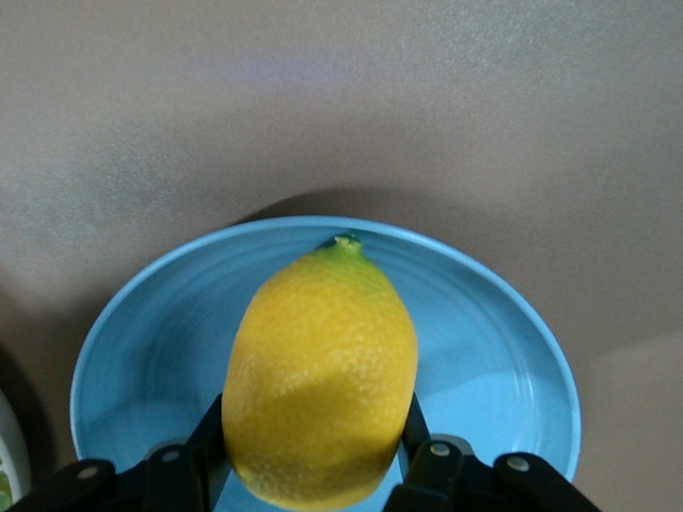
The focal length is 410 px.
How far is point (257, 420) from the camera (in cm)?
11.5
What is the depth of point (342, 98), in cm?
14.0
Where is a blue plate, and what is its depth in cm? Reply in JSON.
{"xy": [496, 388], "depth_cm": 16.1}
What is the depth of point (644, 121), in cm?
13.8
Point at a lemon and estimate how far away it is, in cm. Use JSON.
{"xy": [323, 363], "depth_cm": 11.3}
